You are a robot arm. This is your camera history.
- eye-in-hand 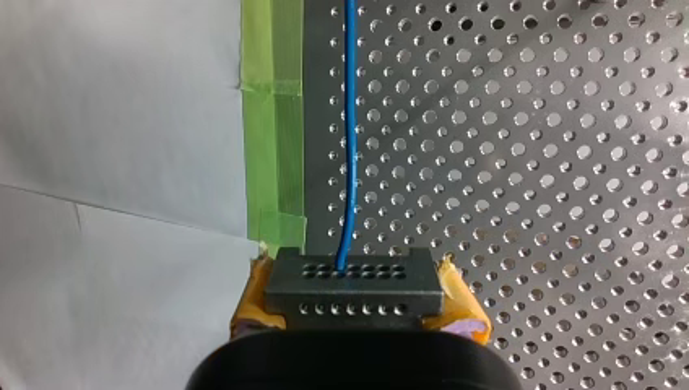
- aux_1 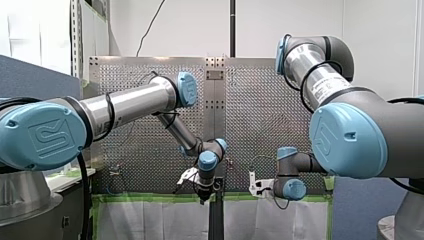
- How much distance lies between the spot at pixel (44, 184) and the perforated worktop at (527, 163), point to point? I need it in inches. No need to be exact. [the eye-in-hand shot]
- ~17 inches
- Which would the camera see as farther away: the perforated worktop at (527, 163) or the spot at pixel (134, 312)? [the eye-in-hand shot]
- the spot at pixel (134, 312)
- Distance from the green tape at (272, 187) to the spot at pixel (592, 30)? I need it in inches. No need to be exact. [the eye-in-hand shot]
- ~10 inches
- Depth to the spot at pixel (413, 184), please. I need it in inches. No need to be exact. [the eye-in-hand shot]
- ~14 inches
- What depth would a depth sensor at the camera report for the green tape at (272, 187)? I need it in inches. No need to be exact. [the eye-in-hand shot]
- ~15 inches
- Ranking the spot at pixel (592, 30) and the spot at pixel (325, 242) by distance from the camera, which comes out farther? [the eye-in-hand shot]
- the spot at pixel (325, 242)
